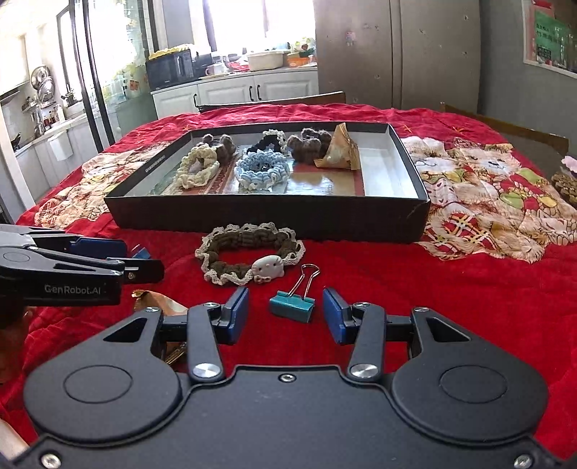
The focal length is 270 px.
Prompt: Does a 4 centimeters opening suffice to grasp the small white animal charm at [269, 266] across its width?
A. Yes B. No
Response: A. Yes

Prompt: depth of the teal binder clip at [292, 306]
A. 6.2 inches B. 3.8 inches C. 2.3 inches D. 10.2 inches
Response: A. 6.2 inches

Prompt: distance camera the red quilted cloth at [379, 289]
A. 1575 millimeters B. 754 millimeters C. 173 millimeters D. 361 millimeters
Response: C. 173 millimeters

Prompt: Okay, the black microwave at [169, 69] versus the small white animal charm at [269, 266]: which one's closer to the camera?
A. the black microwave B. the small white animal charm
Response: B. the small white animal charm

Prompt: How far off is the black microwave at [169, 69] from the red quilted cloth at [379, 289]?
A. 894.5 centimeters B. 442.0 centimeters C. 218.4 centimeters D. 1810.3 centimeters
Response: C. 218.4 centimeters

